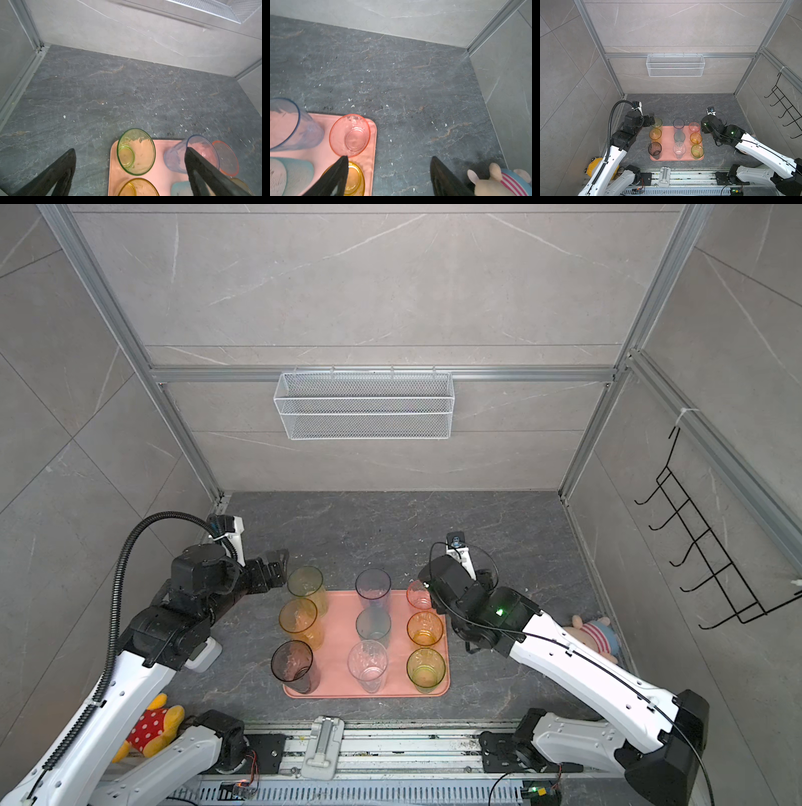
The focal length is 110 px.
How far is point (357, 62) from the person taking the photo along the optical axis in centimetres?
41.1

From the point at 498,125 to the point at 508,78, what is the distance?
0.169 m

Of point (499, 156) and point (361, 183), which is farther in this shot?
point (499, 156)

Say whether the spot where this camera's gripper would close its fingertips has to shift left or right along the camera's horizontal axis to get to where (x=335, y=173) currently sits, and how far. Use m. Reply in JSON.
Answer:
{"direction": "left", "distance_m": 0.032}

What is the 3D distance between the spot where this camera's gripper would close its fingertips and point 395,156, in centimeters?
24.3

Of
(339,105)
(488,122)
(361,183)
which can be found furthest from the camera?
(488,122)

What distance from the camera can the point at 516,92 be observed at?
0.437 m

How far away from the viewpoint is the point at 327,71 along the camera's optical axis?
0.366m

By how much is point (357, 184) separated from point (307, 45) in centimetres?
49.1

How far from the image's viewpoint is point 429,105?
40.8 centimetres

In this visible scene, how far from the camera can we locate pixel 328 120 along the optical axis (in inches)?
11.92

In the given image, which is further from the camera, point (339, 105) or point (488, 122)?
point (488, 122)

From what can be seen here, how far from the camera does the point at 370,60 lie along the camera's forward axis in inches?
16.92

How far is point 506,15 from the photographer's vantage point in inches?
18.92

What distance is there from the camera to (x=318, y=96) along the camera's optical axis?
1.067ft

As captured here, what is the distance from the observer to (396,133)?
0.340 meters

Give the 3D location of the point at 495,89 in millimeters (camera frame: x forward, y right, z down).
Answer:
(502, 387, -33)

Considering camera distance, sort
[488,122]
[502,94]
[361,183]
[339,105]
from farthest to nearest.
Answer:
[502,94]
[488,122]
[339,105]
[361,183]

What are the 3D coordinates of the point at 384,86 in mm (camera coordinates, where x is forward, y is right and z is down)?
(395, -64, -38)

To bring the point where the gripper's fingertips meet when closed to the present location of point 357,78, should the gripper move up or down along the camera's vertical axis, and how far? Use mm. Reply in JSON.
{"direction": "up", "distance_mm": 118}

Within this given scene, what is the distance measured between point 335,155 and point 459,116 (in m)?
0.415

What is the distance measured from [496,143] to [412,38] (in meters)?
0.519

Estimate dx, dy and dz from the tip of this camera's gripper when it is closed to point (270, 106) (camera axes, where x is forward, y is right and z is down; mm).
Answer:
(74, -217, -36)

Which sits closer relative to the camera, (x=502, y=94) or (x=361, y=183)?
(x=361, y=183)

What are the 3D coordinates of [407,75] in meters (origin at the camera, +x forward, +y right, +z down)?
(0.442, 0.023, -0.083)

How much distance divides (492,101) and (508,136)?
0.431ft

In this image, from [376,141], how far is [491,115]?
0.485 m
